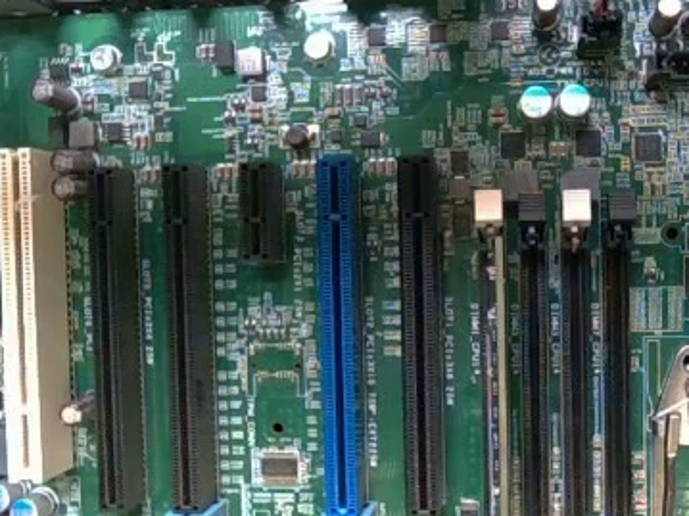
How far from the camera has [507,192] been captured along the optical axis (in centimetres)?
18.8

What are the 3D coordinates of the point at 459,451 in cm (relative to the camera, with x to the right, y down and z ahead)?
(3.0, 5.0, 19.3)

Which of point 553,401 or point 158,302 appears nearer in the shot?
point 553,401

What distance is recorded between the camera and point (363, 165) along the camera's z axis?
0.20 meters

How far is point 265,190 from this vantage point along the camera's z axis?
19.9 cm

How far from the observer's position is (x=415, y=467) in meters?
0.19

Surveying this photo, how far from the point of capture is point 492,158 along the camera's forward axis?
190 mm

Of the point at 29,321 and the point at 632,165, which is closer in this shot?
the point at 632,165

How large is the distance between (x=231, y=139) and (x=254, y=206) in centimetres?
2.1

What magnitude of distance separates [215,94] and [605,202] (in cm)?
10.5

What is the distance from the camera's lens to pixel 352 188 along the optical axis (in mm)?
193

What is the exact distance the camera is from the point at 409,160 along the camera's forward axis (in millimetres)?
188

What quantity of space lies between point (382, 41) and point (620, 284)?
87 millimetres

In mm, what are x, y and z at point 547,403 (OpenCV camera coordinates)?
(51, 37, 186)

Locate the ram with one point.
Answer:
[499,373]

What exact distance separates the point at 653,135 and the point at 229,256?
4.49 inches

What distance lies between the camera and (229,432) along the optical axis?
207 millimetres
